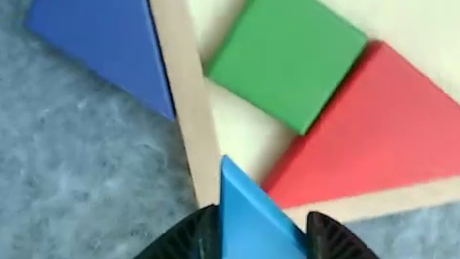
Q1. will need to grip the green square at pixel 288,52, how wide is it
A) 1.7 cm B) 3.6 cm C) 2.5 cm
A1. B)

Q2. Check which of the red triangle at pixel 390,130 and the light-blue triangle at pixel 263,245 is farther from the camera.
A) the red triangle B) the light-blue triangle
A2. A)

